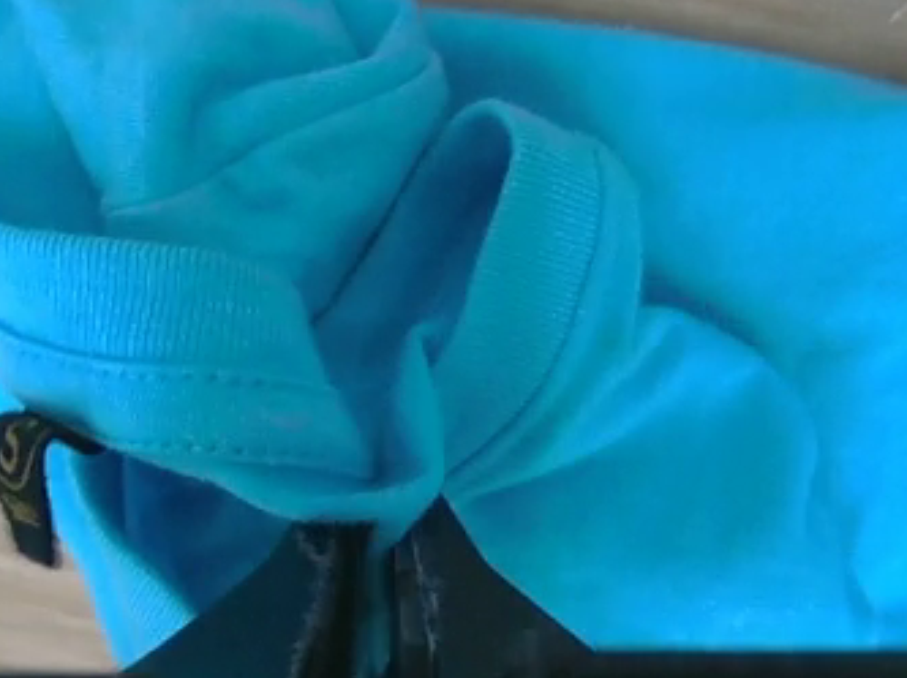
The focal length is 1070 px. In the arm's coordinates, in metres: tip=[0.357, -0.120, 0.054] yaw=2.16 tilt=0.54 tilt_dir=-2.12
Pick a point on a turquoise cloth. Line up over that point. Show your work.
Turquoise cloth: pixel (766, 352)
Going straight down, the gripper lands at: (438, 393)
Error right in the image ~ 0.052 m
Error up in the image ~ 0.016 m
Image right, in the arm's axes = (cos(yaw), sin(yaw)) = (cos(2.16), sin(2.16)) = (-0.556, 0.831)
Image up, in the arm's axes = (-sin(yaw), cos(yaw)) = (-0.831, -0.556)
Move = error right * image right + error up * image up = 0.052 * (-0.556, 0.831) + 0.016 * (-0.831, -0.556) = (-0.042, 0.034) m
New position = tip + move = (0.357, -0.120) + (-0.042, 0.034) = (0.315, -0.086) m
Length of the move = sqrt((-0.042)**2 + 0.034**2) = 0.054 m
Lined up before moving (within 0.02 m)? 0.054 >= 0.02, so no
